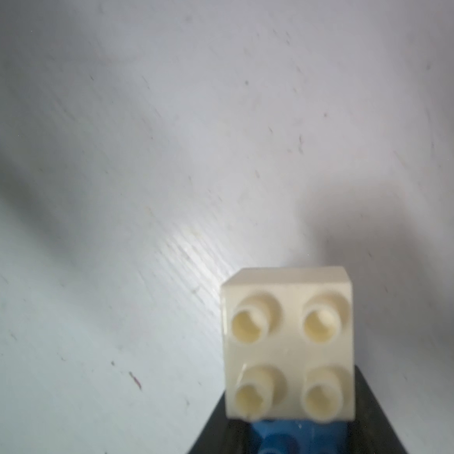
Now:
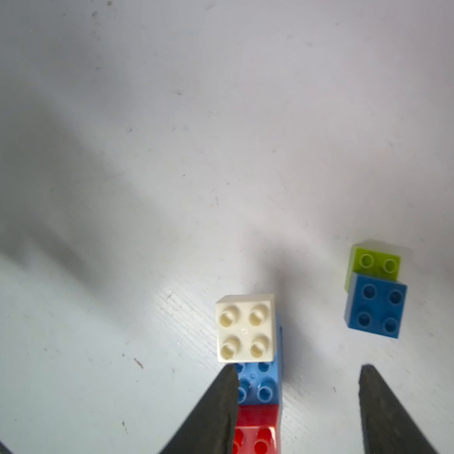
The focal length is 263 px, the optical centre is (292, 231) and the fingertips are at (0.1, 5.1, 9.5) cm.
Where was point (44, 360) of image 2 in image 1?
out of view
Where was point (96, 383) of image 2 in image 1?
[69, 394]
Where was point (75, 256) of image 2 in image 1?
[39, 196]
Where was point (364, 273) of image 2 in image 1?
out of view
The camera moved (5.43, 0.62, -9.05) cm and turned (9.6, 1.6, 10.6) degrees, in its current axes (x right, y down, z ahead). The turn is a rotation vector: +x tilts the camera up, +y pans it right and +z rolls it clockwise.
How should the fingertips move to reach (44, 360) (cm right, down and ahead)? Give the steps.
Same point in image 1: out of view, so can't triangulate
Estimated depth ≈ 20.3 cm
Right of the camera ≈ -19.2 cm
Down from the camera ≈ 9.4 cm
Offset = (right, down, depth) - fingertips = (-19.2, 9.4, 20.3) - (0.1, 5.1, 9.5) = (-19.3, 4.3, 10.8) cm
Between the fingers? no
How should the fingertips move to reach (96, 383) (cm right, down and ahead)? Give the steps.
Same point in image 1: (69, 394)
Lens distortion: small
Without the rotation = (69, 394) rotated by (-9.6, -1.6, -10.6) degrees = (65, 517)
Disparity in y = 517 - 383 = 134 px
Pixels from centre = 517 - 231 = 286 px
Depth = (focal length × move down - pixels from centre × move ahead) / disparity = (263 × 0.62 - 286 × (-9.05)) / 134 = (163.06 - (-2588.3)) / 134 = 2751.36 / 134 = 20.5 cm
Right of the camera ≈ -15.4 cm
Down from the camera ≈ 11.1 cm
Offset = (right, down, depth) - fingertips = (-15.4, 11.1, 20.5) - (0.1, 5.1, 9.5) = (-15.5, 6.0, 11.0) cm
Between the fingers? no
